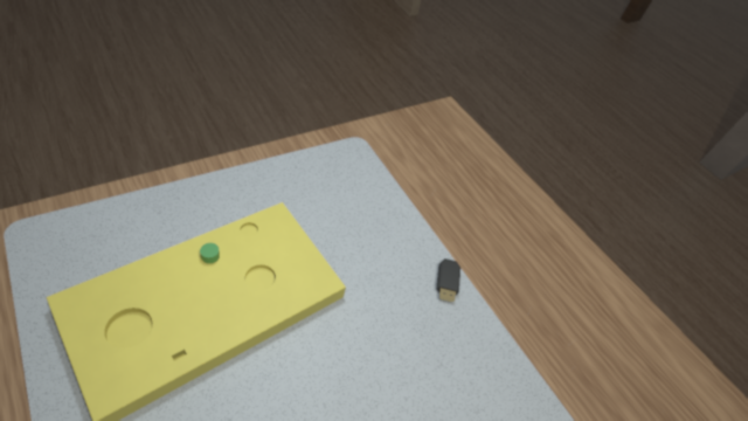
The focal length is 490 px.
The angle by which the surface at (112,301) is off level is 0 degrees.
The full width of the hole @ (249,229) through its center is 1.6cm.
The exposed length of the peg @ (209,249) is 0.9cm.
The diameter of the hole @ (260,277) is 2.5cm.
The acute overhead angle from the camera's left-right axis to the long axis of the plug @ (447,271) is 80 degrees.
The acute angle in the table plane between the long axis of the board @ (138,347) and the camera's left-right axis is 36 degrees.
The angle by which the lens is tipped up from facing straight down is 41 degrees.
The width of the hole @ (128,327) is 3.2cm.
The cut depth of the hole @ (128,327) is 0.7cm.
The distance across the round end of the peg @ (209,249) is 1.5cm.
